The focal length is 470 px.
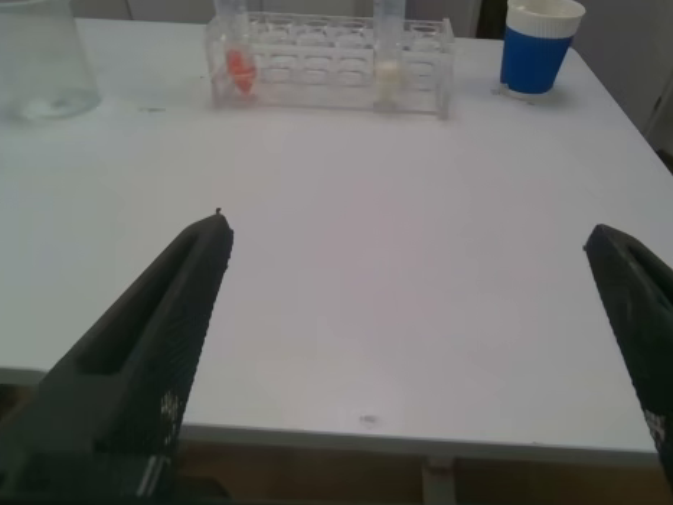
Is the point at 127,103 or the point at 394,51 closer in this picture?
the point at 394,51

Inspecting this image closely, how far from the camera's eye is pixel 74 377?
0.250 ft

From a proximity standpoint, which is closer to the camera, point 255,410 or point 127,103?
point 255,410

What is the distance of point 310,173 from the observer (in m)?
0.399

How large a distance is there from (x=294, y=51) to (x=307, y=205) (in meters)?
0.192

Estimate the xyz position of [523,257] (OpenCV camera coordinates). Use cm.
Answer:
(13.4, 0.4, 32.4)

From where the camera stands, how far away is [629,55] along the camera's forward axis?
4.535ft

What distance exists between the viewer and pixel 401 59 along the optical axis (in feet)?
1.495

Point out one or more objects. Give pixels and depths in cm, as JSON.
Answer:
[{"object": "white tube", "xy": [388, 55], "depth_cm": 45.3}]

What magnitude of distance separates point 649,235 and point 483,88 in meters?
0.262

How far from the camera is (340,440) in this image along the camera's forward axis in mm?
236

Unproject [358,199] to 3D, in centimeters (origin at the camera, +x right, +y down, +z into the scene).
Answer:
(1.8, -4.2, 37.4)

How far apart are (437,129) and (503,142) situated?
0.212 feet

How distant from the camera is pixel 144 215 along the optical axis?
0.363 m

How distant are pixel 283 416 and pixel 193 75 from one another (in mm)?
435

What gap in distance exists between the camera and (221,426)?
0.241 m

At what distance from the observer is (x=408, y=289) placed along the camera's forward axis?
0.304m

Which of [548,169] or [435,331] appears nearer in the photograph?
[435,331]
